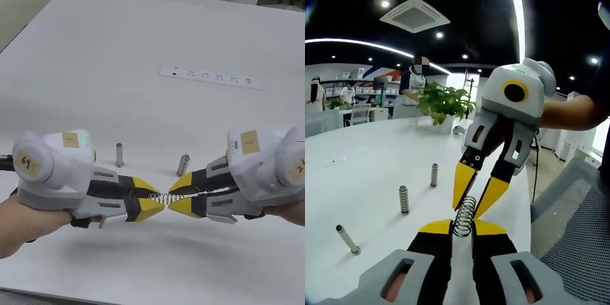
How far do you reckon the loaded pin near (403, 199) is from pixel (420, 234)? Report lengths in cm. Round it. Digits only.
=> 15
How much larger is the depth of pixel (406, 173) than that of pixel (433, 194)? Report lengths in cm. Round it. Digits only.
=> 6
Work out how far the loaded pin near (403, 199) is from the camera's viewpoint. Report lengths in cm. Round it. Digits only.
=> 20
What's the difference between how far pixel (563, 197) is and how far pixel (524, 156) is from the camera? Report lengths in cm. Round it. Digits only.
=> 8
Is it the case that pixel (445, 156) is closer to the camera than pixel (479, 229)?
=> nope
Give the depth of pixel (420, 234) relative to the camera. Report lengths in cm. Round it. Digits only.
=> 7
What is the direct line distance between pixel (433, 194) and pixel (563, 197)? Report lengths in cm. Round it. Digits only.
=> 29
